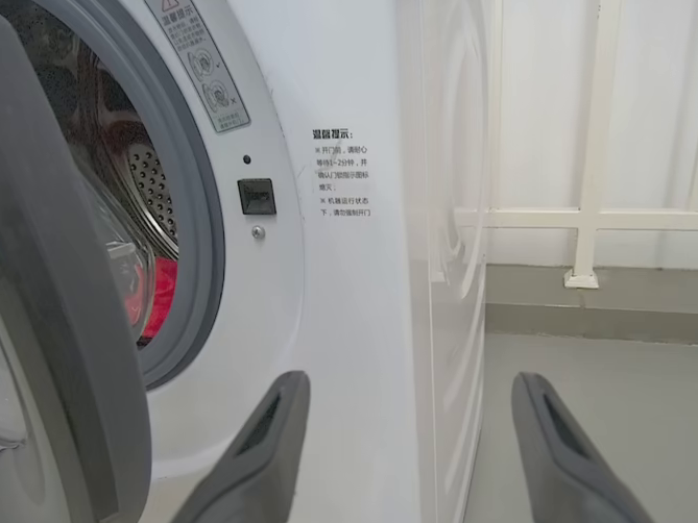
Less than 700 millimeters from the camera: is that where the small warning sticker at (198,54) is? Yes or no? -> Yes.
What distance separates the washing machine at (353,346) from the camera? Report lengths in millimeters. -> 307 millimeters.
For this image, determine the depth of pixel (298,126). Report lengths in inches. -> 11 inches.
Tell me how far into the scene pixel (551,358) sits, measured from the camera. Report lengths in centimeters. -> 90 centimeters.
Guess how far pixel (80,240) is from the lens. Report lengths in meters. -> 0.19 meters.
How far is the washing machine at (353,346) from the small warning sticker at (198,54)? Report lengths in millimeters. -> 184 millimeters.
